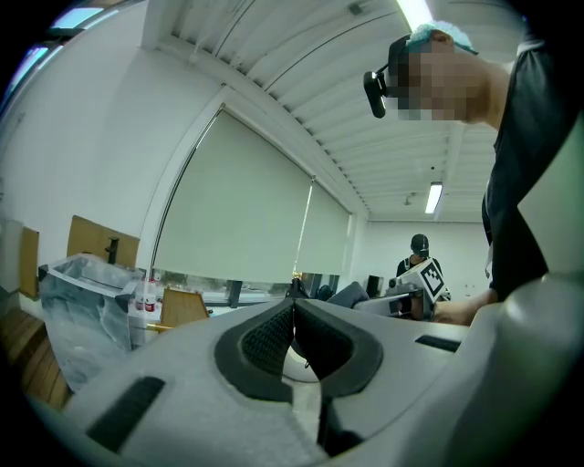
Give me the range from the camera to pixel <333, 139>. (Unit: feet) 6.2
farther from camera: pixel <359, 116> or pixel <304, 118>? pixel <304, 118>
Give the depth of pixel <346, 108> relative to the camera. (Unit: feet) 4.3
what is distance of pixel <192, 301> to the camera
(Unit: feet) 2.7
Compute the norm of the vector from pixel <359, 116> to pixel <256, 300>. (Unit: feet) 9.3
